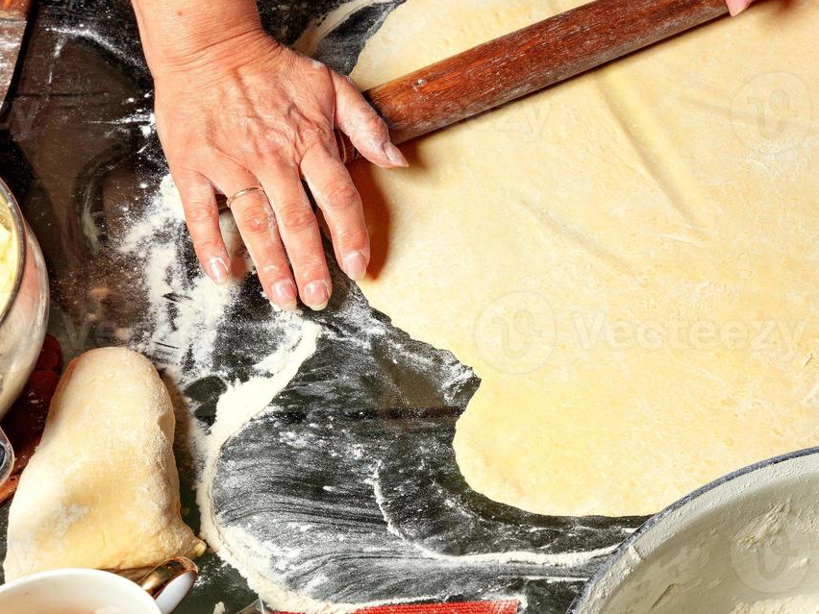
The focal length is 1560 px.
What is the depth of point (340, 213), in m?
0.901
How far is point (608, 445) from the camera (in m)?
0.850
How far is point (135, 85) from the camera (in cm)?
98.8
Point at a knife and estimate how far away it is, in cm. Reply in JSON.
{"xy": [3, 15], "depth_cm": 100.1}
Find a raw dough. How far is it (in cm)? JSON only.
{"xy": [707, 226], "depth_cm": 92.9}
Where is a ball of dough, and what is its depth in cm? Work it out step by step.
Position in the image: (101, 475)
Opposite edges: (78, 566), (133, 352)
Span in the image = sqrt((133 - 78)^2 + (566 - 352)^2) = 221 px
True span ≈ 11.4 cm
Depth = focal length * true span / span in the image = 1560 * 11.4 / 221 = 80.5 cm
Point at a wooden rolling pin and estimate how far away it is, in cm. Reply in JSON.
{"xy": [560, 48], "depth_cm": 96.9}
